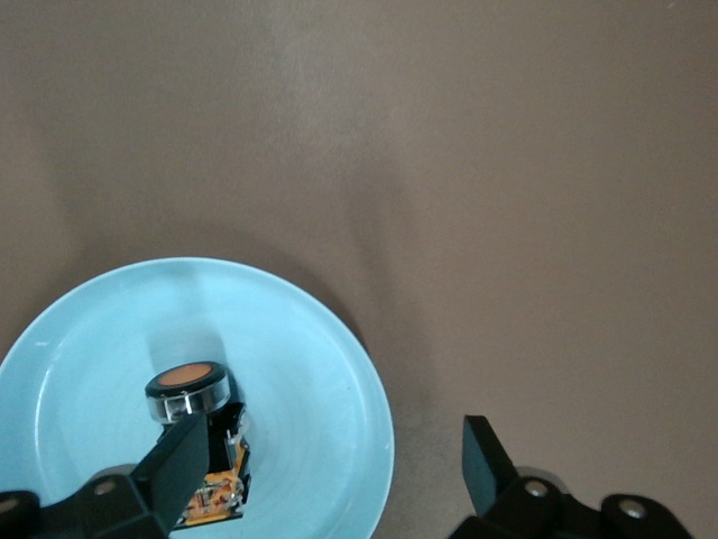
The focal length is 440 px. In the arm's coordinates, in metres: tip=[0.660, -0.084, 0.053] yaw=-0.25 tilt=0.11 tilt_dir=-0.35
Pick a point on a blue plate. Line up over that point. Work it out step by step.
Blue plate: pixel (75, 373)
Where the gripper would land: (330, 389)
Offset right in the picture ~ -0.121 m
Offset up in the picture ~ 0.013 m
Picture right, in the arm's axes = (cos(yaw), sin(yaw)) = (cos(-0.25), sin(-0.25)) = (0.969, -0.247)
Picture up, in the arm's axes = (-sin(yaw), cos(yaw)) = (0.247, 0.969)
Move = offset right * picture right + offset up * picture up = -0.121 * (0.969, -0.247) + 0.013 * (0.247, 0.969) = (-0.114, 0.042) m
Goal = tip + move = (0.660, -0.084) + (-0.114, 0.042) = (0.546, -0.042) m
Length of the move = sqrt((-0.114)**2 + 0.042**2) = 0.121 m
Lined up before the move (within 0.02 m)? 0.121 >= 0.02, so no
